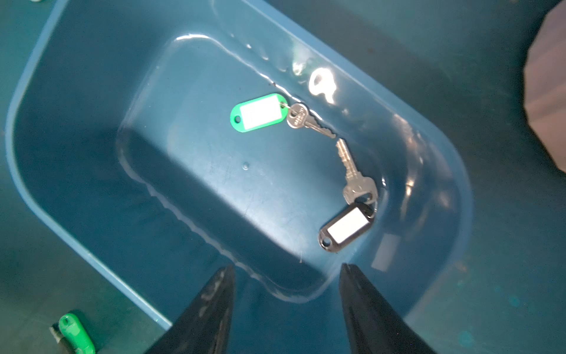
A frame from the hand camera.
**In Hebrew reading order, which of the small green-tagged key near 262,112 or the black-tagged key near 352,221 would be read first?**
the black-tagged key

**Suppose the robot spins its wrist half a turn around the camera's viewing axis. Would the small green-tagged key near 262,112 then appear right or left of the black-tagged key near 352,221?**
right

